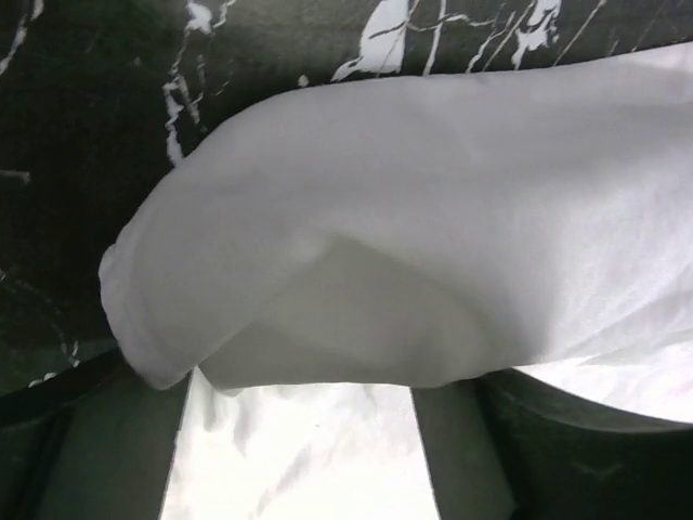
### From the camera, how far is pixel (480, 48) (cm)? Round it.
13 cm.

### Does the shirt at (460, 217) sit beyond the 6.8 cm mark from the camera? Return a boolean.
True

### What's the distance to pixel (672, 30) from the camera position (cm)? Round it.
16 cm.

